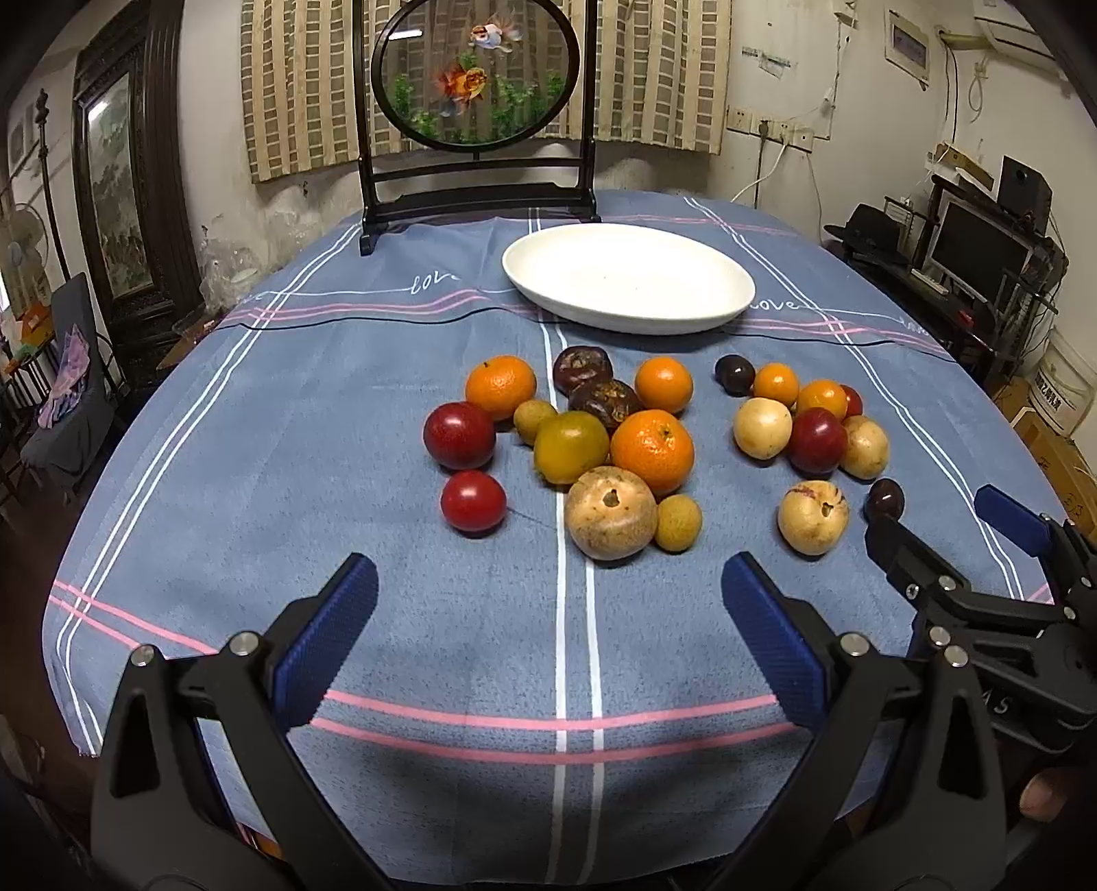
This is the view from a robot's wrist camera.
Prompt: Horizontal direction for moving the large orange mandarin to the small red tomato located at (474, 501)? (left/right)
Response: left

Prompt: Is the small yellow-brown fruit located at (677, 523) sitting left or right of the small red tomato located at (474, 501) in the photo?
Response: right

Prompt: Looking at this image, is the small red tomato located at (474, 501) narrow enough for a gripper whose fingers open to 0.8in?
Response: no

